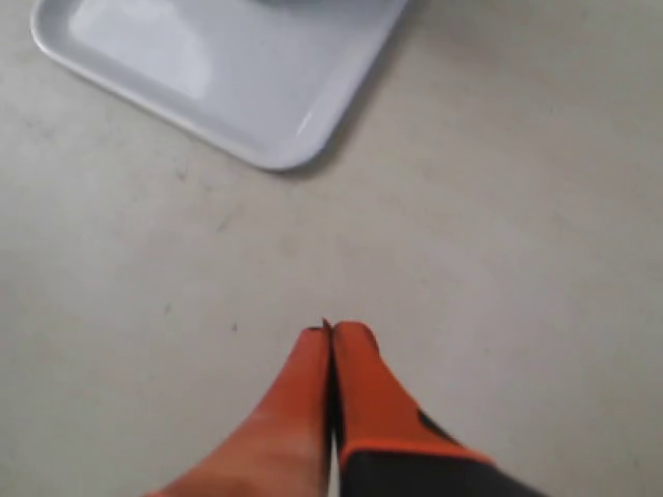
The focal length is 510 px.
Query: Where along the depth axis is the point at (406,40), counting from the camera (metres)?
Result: 0.297 metres.
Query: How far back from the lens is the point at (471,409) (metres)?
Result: 0.271 metres.
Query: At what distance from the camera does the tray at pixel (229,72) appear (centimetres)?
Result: 30.3 centimetres.
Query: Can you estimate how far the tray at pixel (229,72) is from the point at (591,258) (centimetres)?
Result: 22.8 centimetres.
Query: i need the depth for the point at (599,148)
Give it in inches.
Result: 11.1 inches.
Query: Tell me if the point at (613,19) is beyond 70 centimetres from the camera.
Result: Nope.
